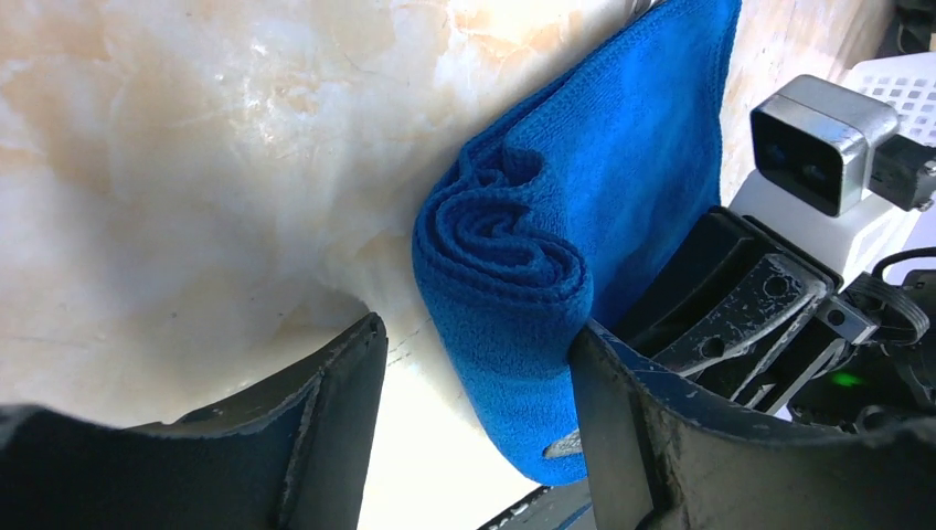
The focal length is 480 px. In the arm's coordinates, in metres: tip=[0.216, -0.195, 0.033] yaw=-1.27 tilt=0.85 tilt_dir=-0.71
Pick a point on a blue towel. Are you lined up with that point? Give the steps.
Blue towel: pixel (504, 212)
Spot straight below the gripper: (475, 326)
Error right in the picture ≈ 0.014 m
Error up in the picture ≈ 0.033 m
Picture right, in the arm's axes = (cos(yaw), sin(yaw)) = (cos(-1.27), sin(-1.27)) = (0.296, -0.955)
Picture up, in the arm's axes = (-sin(yaw), cos(yaw)) = (0.955, 0.296)
Move = error right × picture right + error up × picture up = 0.014 × (0.296, -0.955) + 0.033 × (0.955, 0.296) = (0.036, -0.004) m
New position = tip + move = (0.216, -0.195) + (0.036, -0.004) = (0.252, -0.199) m
Length of the move = √(0.036² + (-0.004)²) = 0.036 m
Lined up (within 0.02 m)? 0.036 ≥ 0.02, so no
